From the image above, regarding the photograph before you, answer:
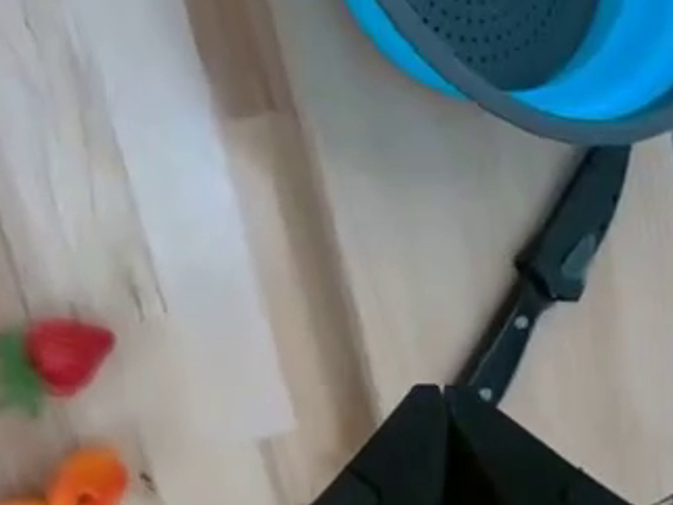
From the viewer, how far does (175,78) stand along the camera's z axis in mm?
317

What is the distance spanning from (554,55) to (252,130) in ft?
0.47

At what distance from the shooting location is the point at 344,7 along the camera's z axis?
0.30 meters

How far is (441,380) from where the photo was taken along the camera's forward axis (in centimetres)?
30.8

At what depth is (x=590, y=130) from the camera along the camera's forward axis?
0.24 m

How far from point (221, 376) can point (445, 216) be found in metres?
0.13

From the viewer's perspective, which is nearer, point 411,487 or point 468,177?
point 411,487

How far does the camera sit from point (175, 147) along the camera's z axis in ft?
1.04

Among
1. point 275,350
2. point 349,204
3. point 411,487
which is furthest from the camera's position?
point 275,350

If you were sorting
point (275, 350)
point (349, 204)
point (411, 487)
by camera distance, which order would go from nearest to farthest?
1. point (411, 487)
2. point (349, 204)
3. point (275, 350)

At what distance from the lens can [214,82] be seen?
0.32 m

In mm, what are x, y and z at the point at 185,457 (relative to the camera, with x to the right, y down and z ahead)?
(-69, 95, 314)

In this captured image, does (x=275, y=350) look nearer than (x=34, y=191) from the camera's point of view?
No

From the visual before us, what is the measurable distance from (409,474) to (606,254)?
11.64 inches

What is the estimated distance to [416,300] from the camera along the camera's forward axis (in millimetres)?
304

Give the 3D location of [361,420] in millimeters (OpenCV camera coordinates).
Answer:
(13, 85, 343)

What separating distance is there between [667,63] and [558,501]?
26.1 centimetres

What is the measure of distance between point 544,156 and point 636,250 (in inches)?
2.94

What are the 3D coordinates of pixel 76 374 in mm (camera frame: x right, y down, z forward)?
(-103, 49, 277)

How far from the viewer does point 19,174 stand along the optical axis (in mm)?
295

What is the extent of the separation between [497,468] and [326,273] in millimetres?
266

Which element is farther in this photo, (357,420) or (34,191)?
(357,420)

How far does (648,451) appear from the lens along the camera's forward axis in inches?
13.73
